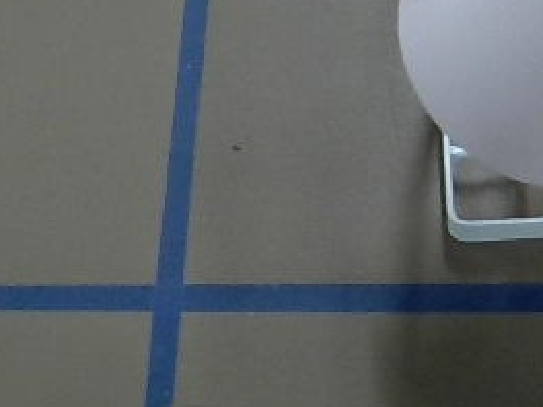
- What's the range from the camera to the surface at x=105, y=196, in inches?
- In camera coordinates, the surface at x=105, y=196 has a depth of 14 in.
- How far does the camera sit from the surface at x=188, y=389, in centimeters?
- The surface at x=188, y=389 appears at a camera distance of 31 cm.
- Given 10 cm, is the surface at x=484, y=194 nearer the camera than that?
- nope
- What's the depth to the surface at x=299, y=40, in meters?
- The surface at x=299, y=40 is at a depth of 0.36 m.
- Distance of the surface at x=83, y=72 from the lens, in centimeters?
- Along the camera's viewing axis, the surface at x=83, y=72 is 37 cm out.
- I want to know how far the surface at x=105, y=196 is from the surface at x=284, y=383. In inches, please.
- In the real scene, the surface at x=105, y=196 and the surface at x=284, y=383 are separated by 4 in, point to point.
